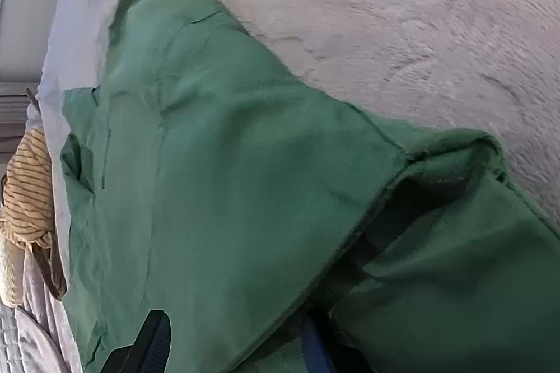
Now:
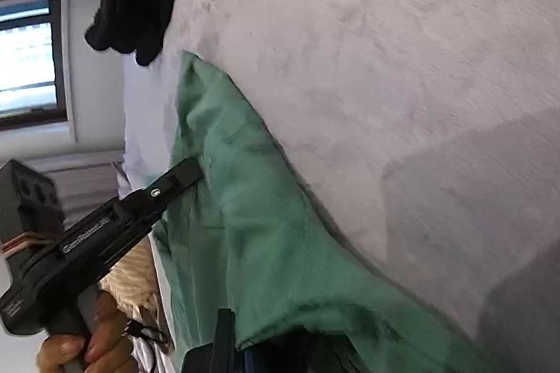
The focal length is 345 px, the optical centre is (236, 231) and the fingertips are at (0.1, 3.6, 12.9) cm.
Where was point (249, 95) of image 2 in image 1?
out of view
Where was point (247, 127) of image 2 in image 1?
[222, 14]
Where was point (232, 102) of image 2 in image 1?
out of view
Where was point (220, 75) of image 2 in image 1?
out of view
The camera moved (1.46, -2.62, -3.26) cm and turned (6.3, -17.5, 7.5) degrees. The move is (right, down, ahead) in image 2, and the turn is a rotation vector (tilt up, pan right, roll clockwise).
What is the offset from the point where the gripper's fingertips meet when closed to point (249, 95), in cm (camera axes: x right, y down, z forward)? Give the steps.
In image 1: out of view, so can't triangulate
Estimated depth ~ 17.7 cm
Right of the camera ~ 0.7 cm
Down from the camera ~ -7.4 cm
From the fingertips = (right, down, depth) - fingertips = (0.7, -7.4, 17.7) - (0.1, 3.6, 12.9) = (0.6, -11.0, 4.8) cm
Is that point where the fingertips would close? no
